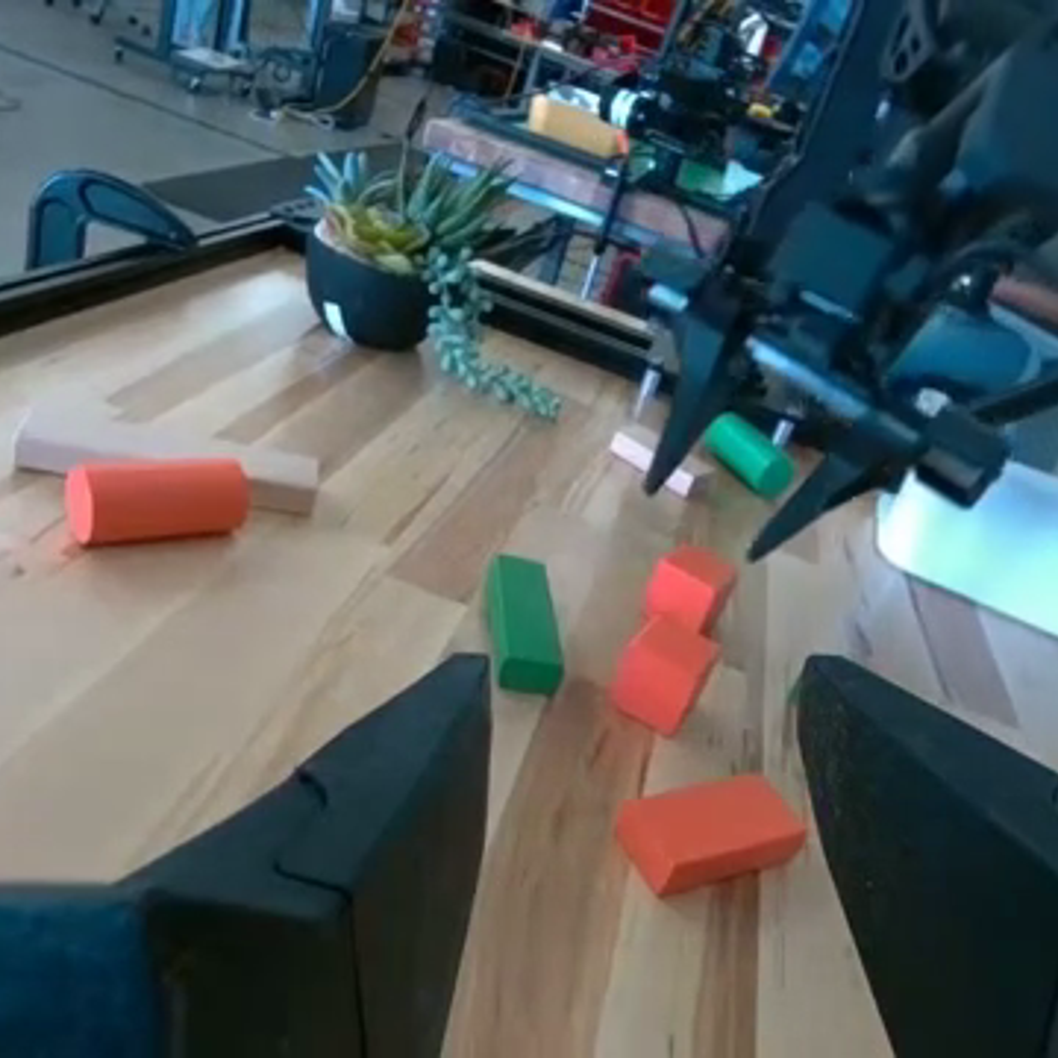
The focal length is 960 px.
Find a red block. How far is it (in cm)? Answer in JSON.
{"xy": [709, 833], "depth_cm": 31.0}
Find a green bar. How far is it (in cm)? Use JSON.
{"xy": [521, 618], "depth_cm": 38.5}
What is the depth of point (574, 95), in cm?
192.9
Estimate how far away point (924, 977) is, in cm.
8.1
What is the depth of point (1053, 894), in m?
0.063
